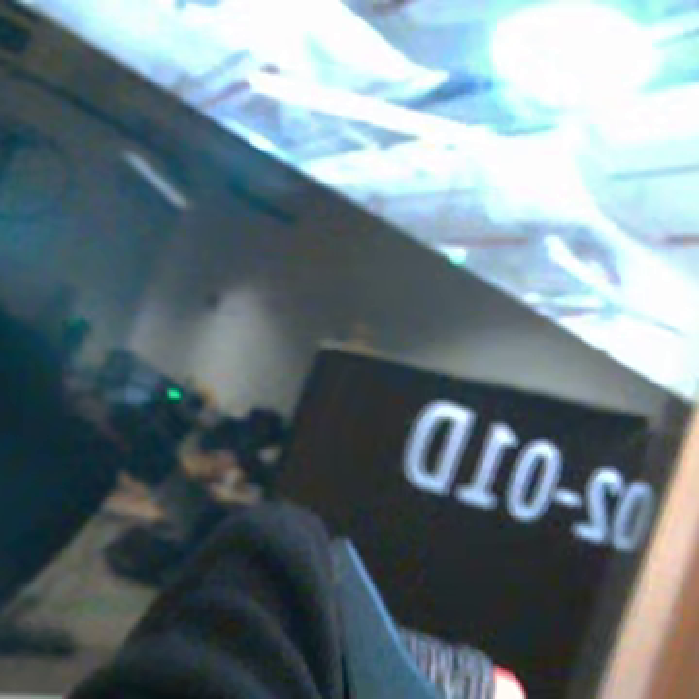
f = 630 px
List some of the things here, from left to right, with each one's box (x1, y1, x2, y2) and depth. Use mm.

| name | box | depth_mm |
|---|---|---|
| ceiling light | [249, 72, 489, 142] | 507 |
| black sign with lettering | [278, 351, 685, 697] | 675 |
| ceiling light | [544, 235, 617, 299] | 679 |

